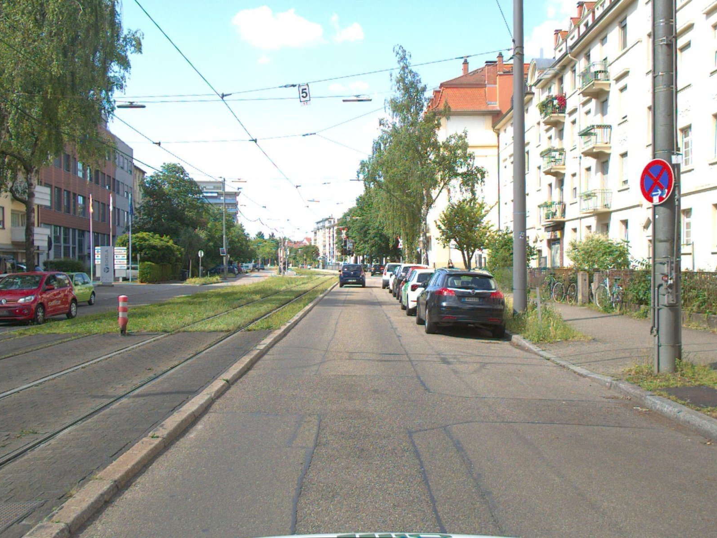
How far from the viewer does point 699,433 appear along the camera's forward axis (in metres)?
7.25

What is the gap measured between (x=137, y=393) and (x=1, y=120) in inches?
826

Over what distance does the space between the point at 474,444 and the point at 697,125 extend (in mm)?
26323

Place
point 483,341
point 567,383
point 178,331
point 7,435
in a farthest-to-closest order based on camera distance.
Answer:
point 178,331 → point 483,341 → point 567,383 → point 7,435

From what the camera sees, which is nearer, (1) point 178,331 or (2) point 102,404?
(2) point 102,404

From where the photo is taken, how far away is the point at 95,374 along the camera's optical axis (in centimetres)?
992

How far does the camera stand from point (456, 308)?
15928mm

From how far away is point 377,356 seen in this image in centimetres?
1210

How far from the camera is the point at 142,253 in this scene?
6234 cm

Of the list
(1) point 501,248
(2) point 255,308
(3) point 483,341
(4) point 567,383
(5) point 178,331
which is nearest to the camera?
(4) point 567,383

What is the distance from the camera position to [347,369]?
10.6 m

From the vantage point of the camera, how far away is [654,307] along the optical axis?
18332mm

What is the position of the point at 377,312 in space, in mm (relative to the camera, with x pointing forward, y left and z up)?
(22403, -596, -1294)

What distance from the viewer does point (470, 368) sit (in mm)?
11116

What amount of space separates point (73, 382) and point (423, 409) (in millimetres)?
4612

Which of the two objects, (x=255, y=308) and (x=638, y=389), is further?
(x=255, y=308)

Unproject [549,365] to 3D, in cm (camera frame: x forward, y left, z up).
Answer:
(1181, -311, -150)

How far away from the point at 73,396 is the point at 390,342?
7.07 m

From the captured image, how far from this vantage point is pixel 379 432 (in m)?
6.78

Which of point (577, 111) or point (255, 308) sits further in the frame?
point (577, 111)

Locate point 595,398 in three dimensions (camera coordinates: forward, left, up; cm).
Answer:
(888, -291, -151)

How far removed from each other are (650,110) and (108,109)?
25704mm

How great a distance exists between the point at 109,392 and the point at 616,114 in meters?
34.5
